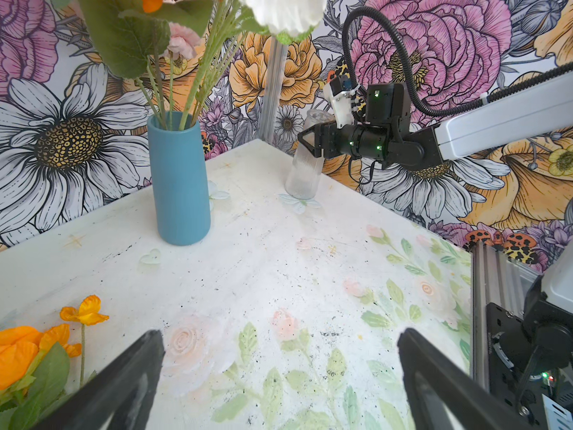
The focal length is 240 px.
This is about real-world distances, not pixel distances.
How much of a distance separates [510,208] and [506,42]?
0.348m

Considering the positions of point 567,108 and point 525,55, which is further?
point 525,55

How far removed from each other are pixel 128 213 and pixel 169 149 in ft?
0.775

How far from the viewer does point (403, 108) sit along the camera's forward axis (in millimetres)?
396

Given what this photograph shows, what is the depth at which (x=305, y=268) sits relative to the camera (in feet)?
1.590

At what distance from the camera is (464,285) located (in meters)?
0.545

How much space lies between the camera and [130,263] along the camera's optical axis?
0.415m

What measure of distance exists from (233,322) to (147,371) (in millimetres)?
317

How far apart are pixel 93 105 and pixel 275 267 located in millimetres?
425

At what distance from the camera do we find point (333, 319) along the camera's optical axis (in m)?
0.422

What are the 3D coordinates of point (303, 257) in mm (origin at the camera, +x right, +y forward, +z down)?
(35, 506, 82)

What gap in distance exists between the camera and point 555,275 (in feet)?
1.097

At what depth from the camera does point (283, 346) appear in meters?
0.373

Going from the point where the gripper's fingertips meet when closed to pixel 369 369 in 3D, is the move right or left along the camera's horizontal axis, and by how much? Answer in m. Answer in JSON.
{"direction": "right", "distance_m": 0.128}

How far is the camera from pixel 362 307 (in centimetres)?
45.1

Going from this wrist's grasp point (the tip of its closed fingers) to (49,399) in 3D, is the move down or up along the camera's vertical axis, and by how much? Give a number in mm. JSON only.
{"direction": "down", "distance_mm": 137}

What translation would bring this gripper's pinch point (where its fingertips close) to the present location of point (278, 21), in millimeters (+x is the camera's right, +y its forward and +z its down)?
(-1, 7, -127)

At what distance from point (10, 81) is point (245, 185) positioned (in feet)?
1.408

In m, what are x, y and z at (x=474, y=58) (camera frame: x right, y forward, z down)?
(0.405, 0.518, -0.316)

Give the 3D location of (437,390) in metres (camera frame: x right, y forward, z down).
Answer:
(0.047, 0.078, 0.051)

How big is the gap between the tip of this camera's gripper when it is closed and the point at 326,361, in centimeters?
32.4

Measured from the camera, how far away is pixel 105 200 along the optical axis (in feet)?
1.684

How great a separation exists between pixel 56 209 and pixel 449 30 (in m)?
0.868

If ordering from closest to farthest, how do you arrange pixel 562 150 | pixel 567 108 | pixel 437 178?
1. pixel 567 108
2. pixel 562 150
3. pixel 437 178

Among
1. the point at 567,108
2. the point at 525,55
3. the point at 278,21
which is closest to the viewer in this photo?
the point at 278,21

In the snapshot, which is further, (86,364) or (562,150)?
(562,150)

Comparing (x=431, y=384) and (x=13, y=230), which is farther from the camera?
(x=13, y=230)
